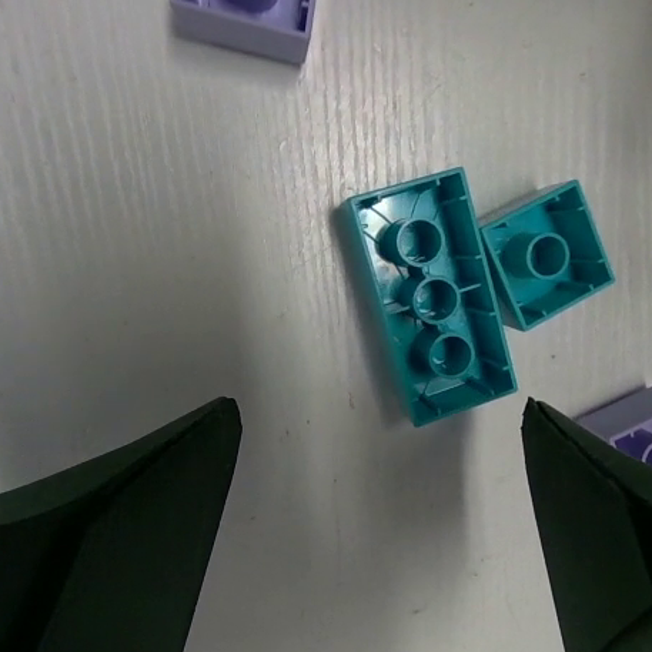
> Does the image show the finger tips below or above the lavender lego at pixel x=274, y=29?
below
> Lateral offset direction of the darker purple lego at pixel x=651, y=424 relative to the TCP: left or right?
right
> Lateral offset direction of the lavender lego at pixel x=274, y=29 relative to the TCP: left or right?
left
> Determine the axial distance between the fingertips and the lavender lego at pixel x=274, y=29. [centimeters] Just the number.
6
